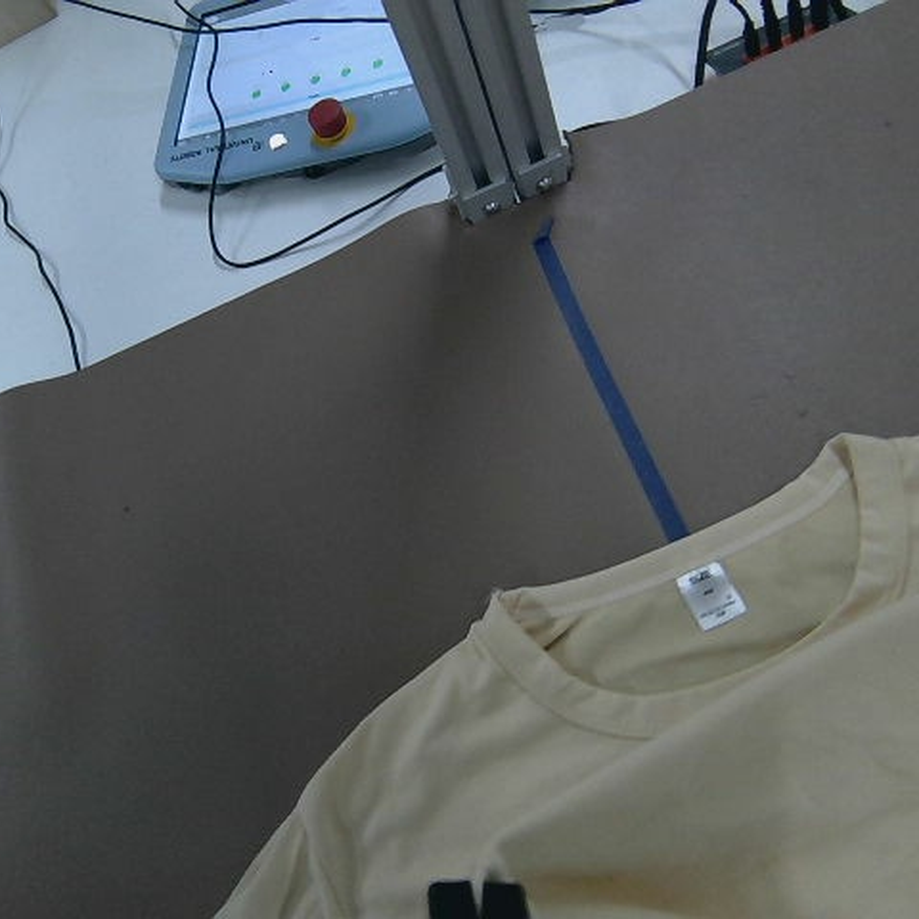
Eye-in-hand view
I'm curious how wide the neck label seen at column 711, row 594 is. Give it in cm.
About 2.1cm.
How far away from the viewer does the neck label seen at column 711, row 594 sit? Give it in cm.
About 38.7cm.
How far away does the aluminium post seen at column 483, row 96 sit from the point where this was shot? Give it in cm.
About 44.4cm.
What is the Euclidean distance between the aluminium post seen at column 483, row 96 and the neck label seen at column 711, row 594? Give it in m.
About 0.265m.
